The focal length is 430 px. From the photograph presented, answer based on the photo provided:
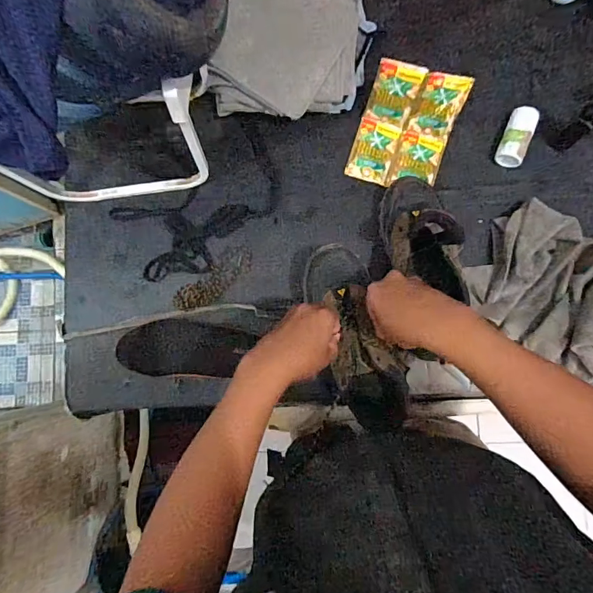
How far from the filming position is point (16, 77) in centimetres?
38.8

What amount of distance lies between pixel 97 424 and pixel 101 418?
0.024 metres

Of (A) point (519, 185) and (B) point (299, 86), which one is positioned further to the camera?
(A) point (519, 185)

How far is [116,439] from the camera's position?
140.8 centimetres

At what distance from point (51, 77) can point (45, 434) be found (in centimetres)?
99.1

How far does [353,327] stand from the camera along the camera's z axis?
59.9 cm

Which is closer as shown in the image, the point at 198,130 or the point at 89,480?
the point at 198,130

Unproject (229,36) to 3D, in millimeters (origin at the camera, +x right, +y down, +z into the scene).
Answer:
(-101, -390, 650)

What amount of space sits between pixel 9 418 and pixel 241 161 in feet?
2.660

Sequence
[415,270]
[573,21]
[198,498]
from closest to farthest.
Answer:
[198,498]
[415,270]
[573,21]

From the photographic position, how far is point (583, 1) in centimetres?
69.5

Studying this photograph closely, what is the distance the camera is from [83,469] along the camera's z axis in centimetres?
123.8

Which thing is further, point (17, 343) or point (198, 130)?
point (17, 343)

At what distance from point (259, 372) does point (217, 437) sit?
7.9cm

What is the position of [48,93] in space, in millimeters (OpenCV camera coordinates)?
(-232, -190, 406)

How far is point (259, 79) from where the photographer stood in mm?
662

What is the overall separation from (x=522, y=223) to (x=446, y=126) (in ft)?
0.657

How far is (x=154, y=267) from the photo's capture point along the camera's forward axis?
0.735m

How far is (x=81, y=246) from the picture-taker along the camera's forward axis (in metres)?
0.752

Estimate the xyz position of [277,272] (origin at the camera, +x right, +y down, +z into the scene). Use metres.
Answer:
(-0.031, -0.040, 0.719)

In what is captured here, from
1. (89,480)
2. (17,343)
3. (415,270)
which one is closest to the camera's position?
(415,270)

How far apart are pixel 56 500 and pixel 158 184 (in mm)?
903

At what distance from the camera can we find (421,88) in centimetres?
66.0
